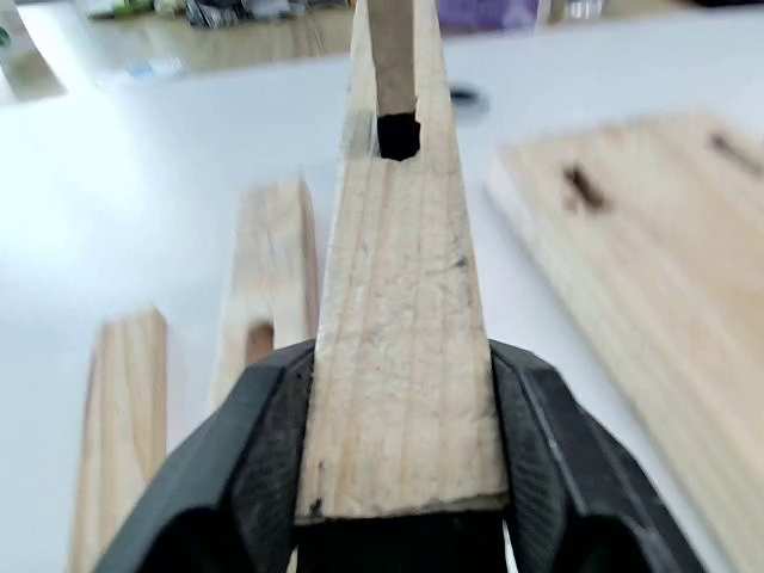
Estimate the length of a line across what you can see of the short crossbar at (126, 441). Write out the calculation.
Actual size ≈ 3.1 cm
Edge pixels: (84, 437), (165, 446)
Size in pixels = sqrt((165 - 84)^2 + (446 - 437)^2) = 81 px
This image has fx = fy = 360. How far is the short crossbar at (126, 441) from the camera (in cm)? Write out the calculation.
Depth = focal length * actual size / size in pixels = 360 * 3.1 / 81 = 13.8 cm
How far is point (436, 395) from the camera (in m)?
0.079
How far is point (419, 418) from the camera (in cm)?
7.7
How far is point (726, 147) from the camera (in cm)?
20.0
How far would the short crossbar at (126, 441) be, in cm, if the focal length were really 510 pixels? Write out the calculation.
Depth = focal length * actual size / size in pixels = 510 * 3.1 / 81 = 19.5 cm
